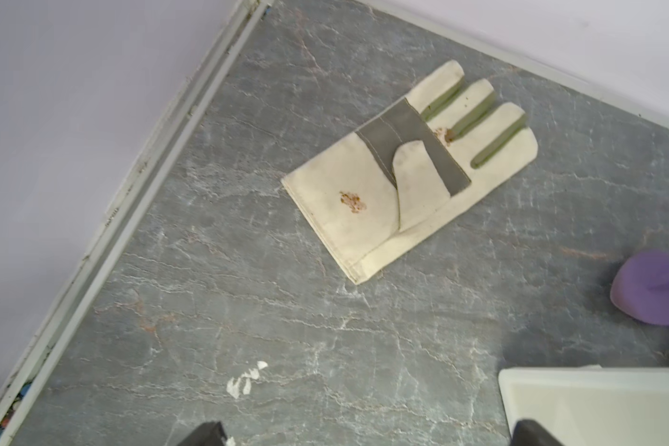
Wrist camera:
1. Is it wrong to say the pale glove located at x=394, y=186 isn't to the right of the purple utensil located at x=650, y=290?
No.
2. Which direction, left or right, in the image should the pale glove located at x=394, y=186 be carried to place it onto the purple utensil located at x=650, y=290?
Right.
